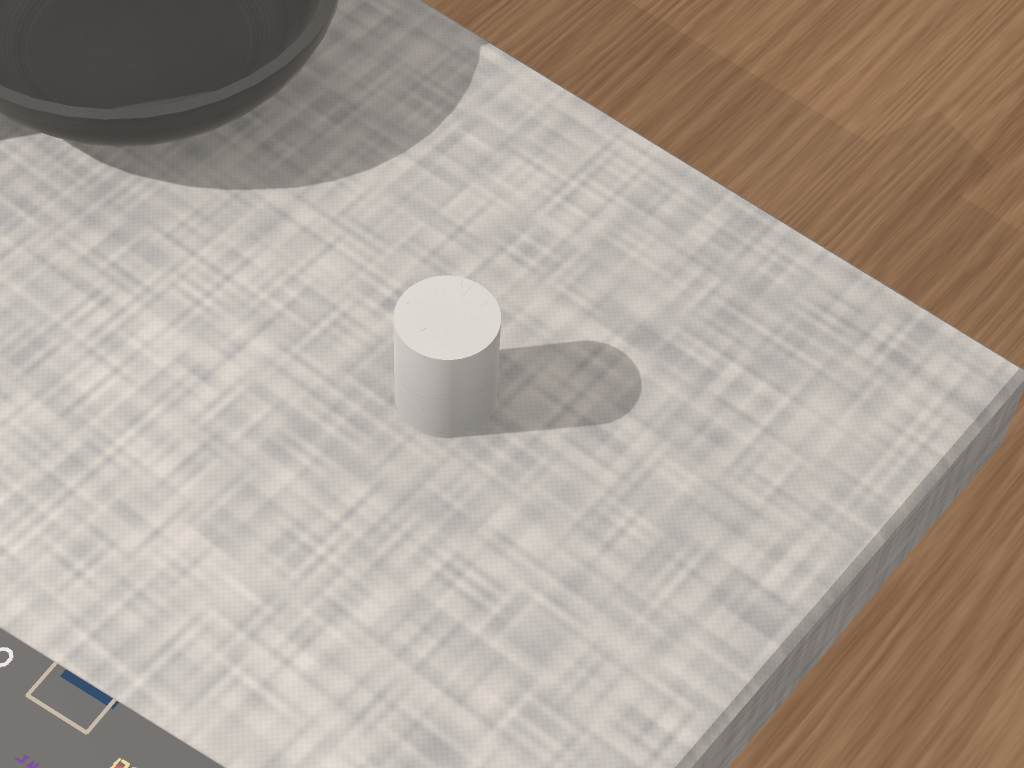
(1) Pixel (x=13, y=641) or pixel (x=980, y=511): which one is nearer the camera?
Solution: pixel (x=13, y=641)
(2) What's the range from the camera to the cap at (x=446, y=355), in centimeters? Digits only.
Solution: 41.3
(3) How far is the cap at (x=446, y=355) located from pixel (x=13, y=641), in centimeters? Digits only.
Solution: 10.0
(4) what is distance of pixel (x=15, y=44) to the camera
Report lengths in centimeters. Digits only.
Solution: 48.9
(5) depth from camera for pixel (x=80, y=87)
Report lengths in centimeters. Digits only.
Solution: 48.4
